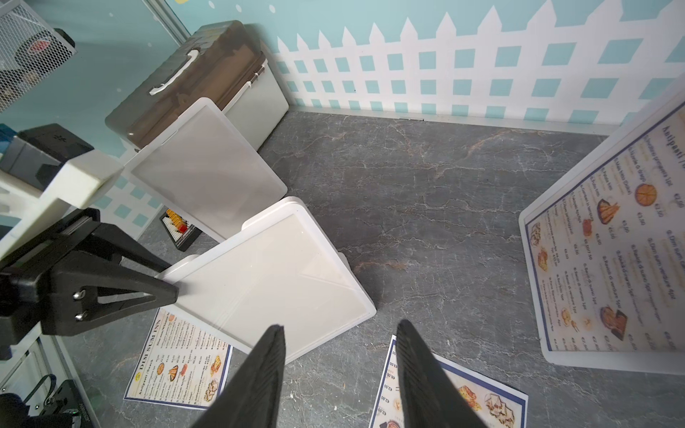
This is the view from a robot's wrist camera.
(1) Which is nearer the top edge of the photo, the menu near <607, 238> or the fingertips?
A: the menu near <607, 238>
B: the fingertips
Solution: A
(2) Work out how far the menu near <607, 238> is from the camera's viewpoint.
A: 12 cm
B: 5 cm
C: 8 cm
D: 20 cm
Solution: D
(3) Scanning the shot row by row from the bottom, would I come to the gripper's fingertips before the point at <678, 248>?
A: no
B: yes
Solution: B
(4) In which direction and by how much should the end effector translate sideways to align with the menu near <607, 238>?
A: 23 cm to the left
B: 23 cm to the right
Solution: B
